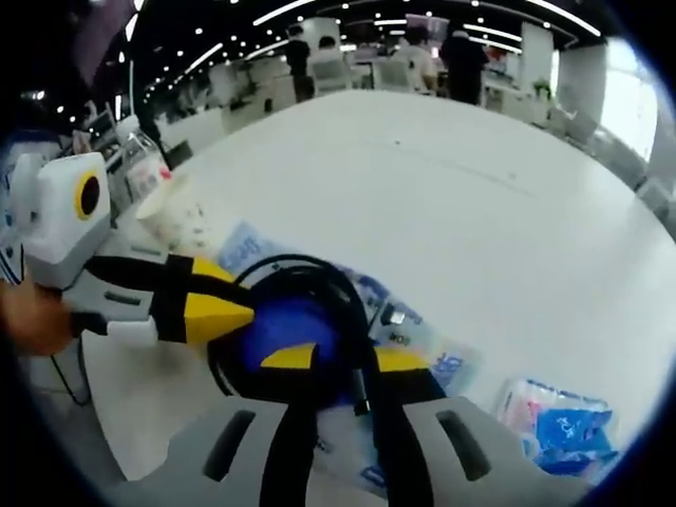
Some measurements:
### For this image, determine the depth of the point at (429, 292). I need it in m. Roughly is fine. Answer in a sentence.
From the viewpoint of this photo, the point at (429, 292) is 0.16m away.

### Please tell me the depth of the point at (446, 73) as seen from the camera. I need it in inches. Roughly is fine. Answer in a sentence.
Looking through the camera, the point at (446, 73) is about 68in away.

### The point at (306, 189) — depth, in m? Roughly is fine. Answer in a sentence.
From the lens, the point at (306, 189) is about 0.27m away.

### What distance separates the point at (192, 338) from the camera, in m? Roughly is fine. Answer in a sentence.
From the viewpoint of this photo, the point at (192, 338) is 0.10m away.

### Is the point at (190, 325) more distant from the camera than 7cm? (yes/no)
Yes

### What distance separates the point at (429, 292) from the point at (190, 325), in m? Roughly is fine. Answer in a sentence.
Between the point at (429, 292) and the point at (190, 325), the distance is 0.16m.

